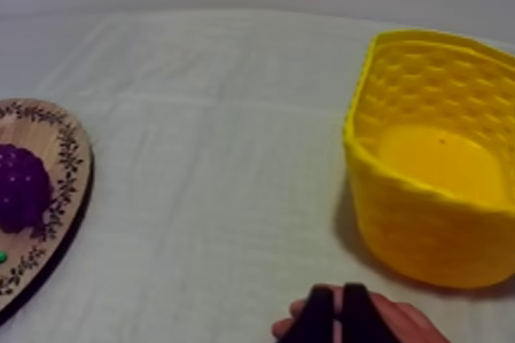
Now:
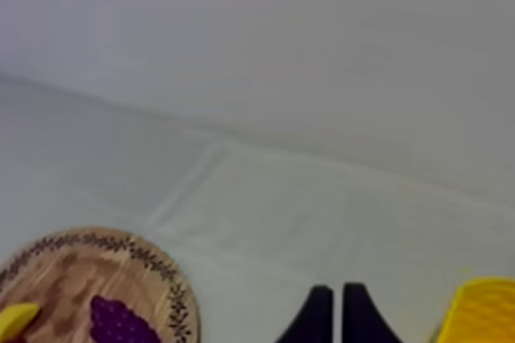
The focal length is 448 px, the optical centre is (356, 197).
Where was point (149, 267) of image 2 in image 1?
[37, 120]
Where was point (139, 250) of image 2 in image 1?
[26, 109]
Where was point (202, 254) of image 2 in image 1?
[93, 99]
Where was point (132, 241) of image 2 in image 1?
[19, 104]
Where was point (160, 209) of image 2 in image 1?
[47, 77]
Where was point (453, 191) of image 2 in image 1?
[351, 19]
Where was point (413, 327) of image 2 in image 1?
[334, 121]
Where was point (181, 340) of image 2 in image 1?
[72, 170]
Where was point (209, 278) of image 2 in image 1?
[101, 116]
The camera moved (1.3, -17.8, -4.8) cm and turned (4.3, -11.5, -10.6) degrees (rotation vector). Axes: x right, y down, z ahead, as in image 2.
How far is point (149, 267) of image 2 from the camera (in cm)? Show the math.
In image 1: (37, 120)
Lens distortion: too large to triangulate
Depth by eye ≈ 46.6 cm
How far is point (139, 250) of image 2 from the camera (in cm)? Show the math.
In image 1: (26, 109)
Lens distortion: too large to triangulate
Depth by eye ≈ 48.0 cm
